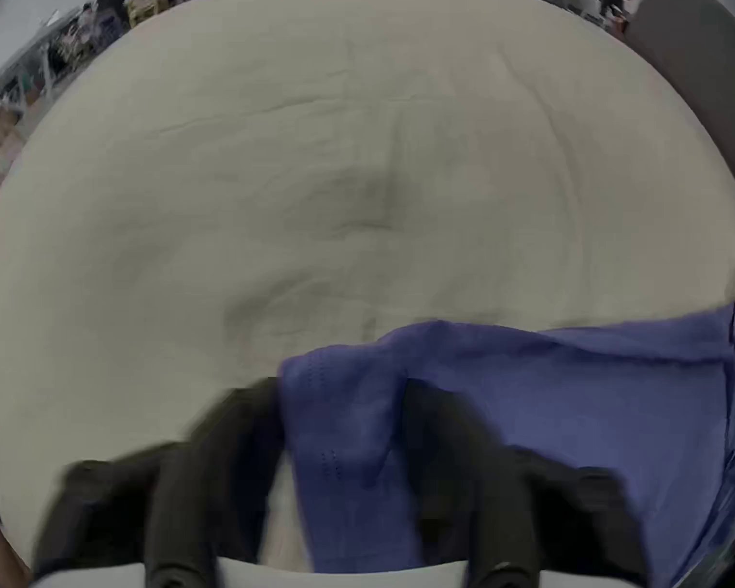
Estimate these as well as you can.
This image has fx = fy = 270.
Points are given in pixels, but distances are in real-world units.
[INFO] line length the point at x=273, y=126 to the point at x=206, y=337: 0.137 meters
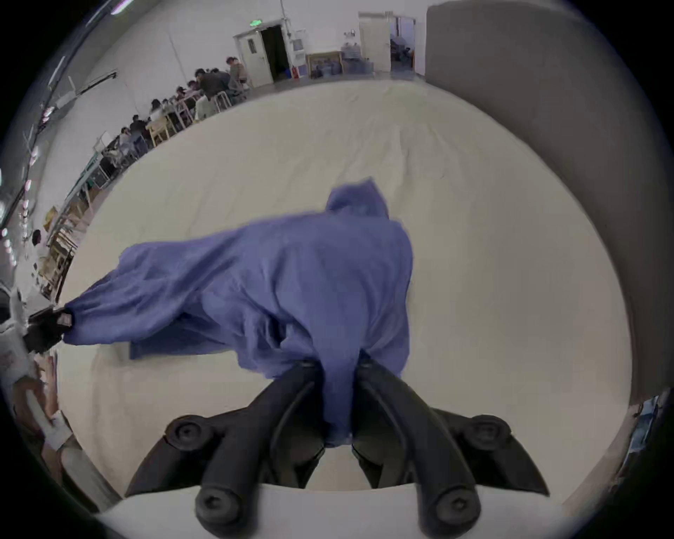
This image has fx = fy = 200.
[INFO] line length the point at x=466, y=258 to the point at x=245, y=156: 0.414 meters
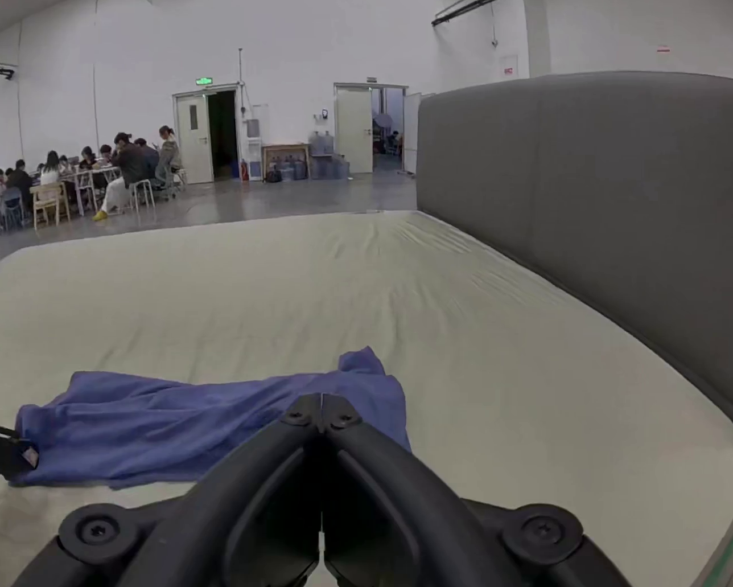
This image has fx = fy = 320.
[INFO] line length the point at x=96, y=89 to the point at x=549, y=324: 8.500 meters
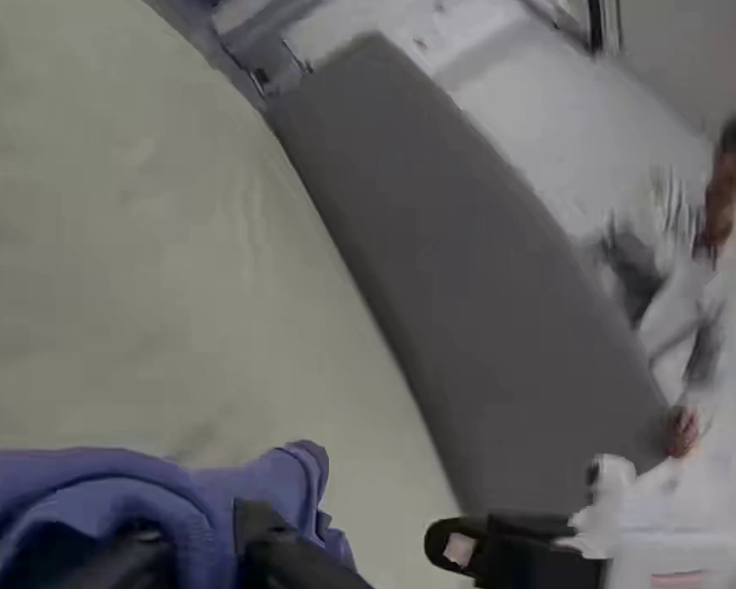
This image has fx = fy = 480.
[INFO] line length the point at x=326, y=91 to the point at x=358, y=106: 0.136 meters
